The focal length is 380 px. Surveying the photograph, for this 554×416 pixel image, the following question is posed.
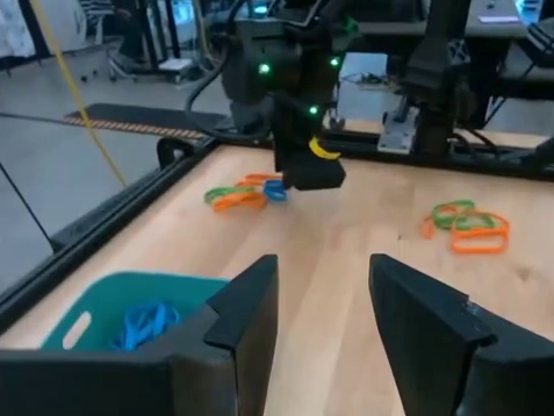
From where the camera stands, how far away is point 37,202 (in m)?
2.198

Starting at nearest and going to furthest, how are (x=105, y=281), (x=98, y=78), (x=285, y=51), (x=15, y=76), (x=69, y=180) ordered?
1. (x=105, y=281)
2. (x=285, y=51)
3. (x=69, y=180)
4. (x=98, y=78)
5. (x=15, y=76)

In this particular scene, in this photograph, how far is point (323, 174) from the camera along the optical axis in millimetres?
419

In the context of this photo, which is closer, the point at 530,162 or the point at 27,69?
the point at 530,162

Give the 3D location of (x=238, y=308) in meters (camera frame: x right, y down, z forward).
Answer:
(-0.007, 0.019, 0.071)

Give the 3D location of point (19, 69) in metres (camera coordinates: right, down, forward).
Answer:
(-3.303, -1.779, 4.895)

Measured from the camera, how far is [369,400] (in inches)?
10.94

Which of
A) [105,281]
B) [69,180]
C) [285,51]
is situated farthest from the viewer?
[69,180]

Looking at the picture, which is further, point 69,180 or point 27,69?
point 27,69

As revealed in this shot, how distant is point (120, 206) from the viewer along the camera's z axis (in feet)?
1.618

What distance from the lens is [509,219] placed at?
1.499 ft

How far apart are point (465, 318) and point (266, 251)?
37.0 cm

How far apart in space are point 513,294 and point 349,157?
32.9 cm

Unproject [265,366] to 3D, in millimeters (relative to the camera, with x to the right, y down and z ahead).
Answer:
(-3, 36, 86)

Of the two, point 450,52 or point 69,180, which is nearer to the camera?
point 450,52

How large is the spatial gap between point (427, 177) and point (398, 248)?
0.595 feet

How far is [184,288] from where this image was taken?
12.49 inches

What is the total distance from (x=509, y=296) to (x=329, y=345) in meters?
0.186

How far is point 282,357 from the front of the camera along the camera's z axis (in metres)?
0.313

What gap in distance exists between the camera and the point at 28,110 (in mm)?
3602

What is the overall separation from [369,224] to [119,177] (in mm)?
2169

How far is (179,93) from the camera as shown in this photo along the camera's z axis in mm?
3695

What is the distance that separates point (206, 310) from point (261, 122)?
1.192ft
